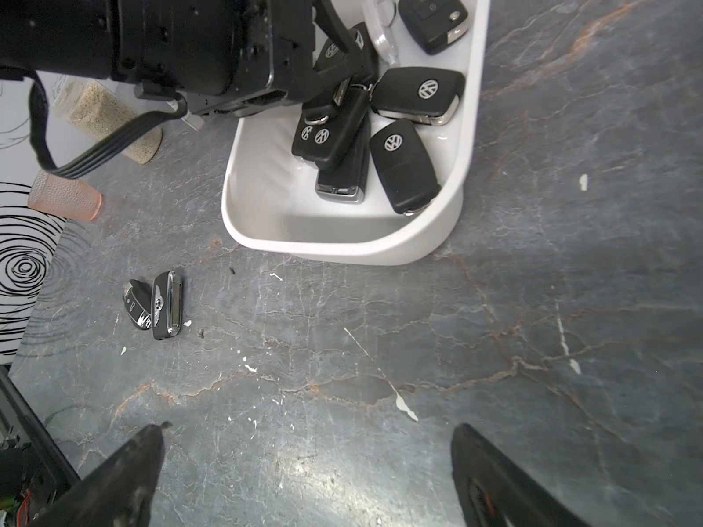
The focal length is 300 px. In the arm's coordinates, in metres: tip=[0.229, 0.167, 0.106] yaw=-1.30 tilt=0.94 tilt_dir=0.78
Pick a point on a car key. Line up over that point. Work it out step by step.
Car key: pixel (400, 154)
Spot straight below the gripper: (403, 402)
Gap right in the picture ≈ 0.015 m
Gap up in the picture ≈ 0.147 m
Picture right, in the arm's axes = (cos(yaw), sin(yaw)) = (cos(-1.30), sin(-1.30)) = (0.267, -0.964)
Picture up, in the arm's axes = (-sin(yaw), cos(yaw)) = (0.964, 0.267)
Move = gap right × picture right + gap up × picture up = 0.015 × (0.267, -0.964) + 0.147 × (0.964, 0.267) = (0.146, 0.025) m
Target = tip + move = (0.229, 0.167) + (0.146, 0.025) = (0.375, 0.192) m
Length of the move = √(0.146² + 0.025²) = 0.148 m
Lined up before moving (within 0.02 m)? 0.148 ≥ 0.02, so no
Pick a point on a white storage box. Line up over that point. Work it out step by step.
White storage box: pixel (277, 216)
Spot straight below the gripper: (403, 402)
Gap right in the picture ≈ -0.090 m
Gap up in the picture ≈ 0.130 m
Picture right, in the arm's axes = (cos(yaw), sin(yaw)) = (cos(-1.30), sin(-1.30)) = (0.267, -0.964)
Picture up, in the arm's axes = (-sin(yaw), cos(yaw)) = (0.964, 0.267)
Move = gap right × picture right + gap up × picture up = -0.090 × (0.267, -0.964) + 0.130 × (0.964, 0.267) = (0.101, 0.121) m
Target = tip + move = (0.229, 0.167) + (0.101, 0.121) = (0.330, 0.288) m
Length of the move = √(0.101² + 0.121²) = 0.158 m
Lined up before moving (within 0.02 m)? 0.158 ≥ 0.02, so no
